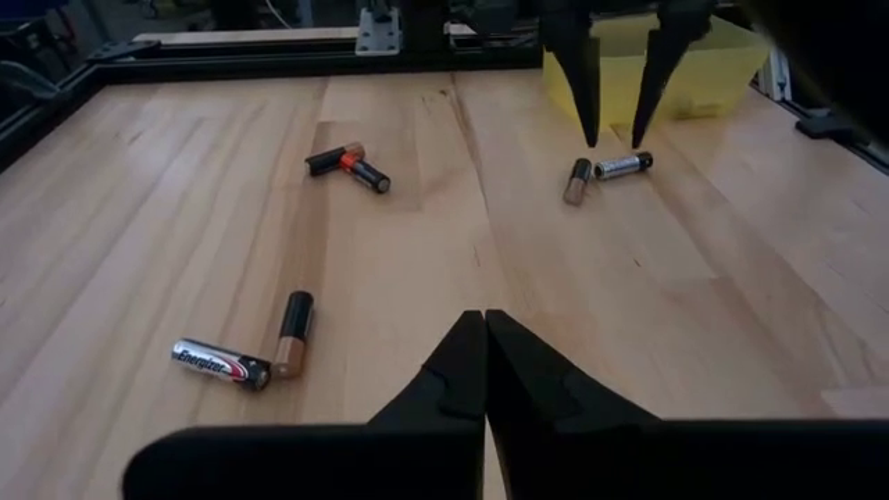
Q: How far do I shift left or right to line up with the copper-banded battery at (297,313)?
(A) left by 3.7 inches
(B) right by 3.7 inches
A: A
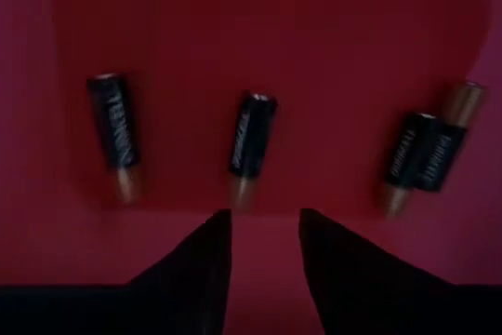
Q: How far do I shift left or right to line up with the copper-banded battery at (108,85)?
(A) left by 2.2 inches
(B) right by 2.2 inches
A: A
